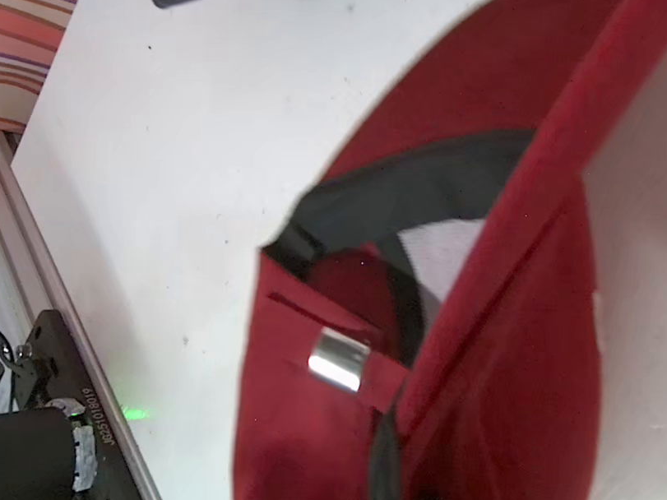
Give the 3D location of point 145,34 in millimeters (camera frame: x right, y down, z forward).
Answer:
(-127, -141, 401)

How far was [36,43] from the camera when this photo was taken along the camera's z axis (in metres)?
0.529

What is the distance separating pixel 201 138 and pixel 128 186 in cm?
7.9

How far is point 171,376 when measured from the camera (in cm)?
34.9

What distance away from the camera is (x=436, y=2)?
240mm

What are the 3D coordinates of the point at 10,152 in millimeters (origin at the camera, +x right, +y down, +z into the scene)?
(-286, -85, 544)

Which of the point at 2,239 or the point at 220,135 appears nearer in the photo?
the point at 220,135

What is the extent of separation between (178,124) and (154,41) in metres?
0.068

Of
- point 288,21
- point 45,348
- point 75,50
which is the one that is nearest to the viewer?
point 288,21

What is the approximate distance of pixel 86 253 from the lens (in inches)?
16.85

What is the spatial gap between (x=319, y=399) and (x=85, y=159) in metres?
0.335

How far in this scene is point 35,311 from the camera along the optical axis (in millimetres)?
466

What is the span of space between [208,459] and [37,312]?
0.220 metres

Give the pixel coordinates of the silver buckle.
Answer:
[336,363]

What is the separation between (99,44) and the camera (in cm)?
44.3

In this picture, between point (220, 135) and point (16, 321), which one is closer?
point (220, 135)

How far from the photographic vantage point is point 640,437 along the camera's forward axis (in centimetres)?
17.6

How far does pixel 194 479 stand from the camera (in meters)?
0.327
